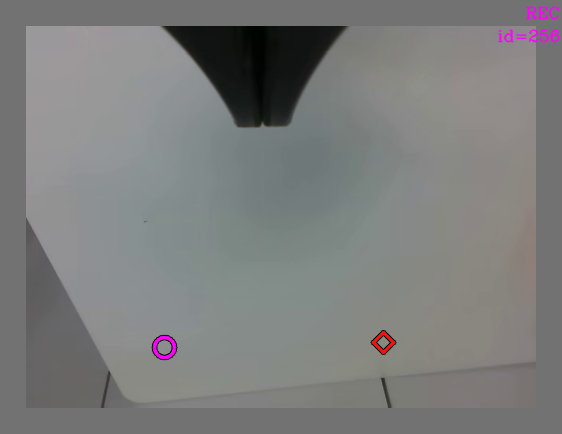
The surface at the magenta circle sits 60.5 cm from the camera.
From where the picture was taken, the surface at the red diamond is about 63.2 cm away.
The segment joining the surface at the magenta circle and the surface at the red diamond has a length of 28.2 cm.
